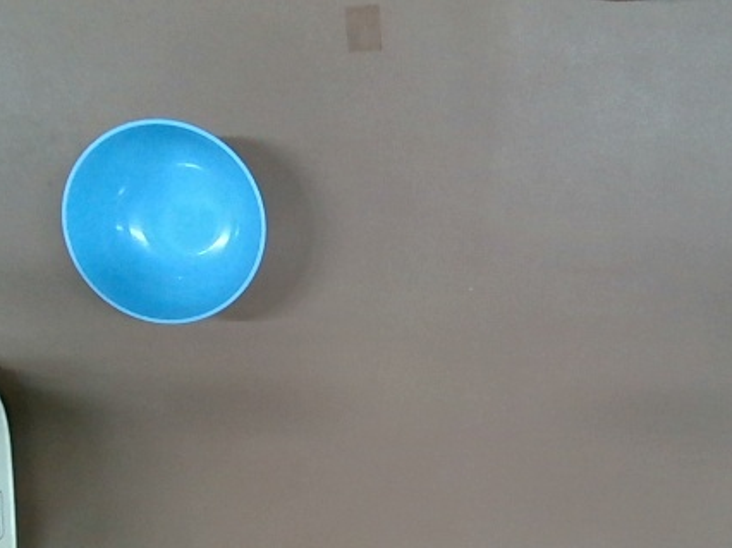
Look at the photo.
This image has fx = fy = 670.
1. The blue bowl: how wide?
13.4 cm
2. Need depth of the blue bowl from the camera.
48.3 cm
